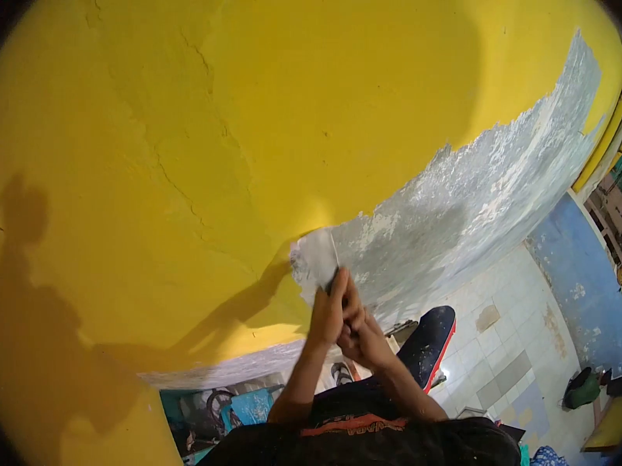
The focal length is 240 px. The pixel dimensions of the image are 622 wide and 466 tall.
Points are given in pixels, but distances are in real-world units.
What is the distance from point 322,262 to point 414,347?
517mm

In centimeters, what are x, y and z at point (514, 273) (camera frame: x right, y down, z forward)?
(260.3, 51.1, 221.0)

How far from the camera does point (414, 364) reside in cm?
55.8

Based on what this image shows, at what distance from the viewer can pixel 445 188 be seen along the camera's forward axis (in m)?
0.362

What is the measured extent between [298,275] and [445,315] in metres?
0.546

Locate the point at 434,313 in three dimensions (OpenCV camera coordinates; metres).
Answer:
(0.409, 0.265, 0.686)

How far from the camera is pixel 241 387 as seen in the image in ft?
7.538

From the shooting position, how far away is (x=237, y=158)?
0.616ft

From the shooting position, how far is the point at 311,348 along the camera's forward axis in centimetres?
32.4

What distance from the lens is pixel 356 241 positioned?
15.51 inches

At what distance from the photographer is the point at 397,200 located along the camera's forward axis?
1.113 feet

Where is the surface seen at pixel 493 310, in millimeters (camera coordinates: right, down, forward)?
(2171, 920, 2133)

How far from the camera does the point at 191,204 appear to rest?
20.7cm

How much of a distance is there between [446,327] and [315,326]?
53.7 centimetres

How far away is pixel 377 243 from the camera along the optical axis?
0.436 m
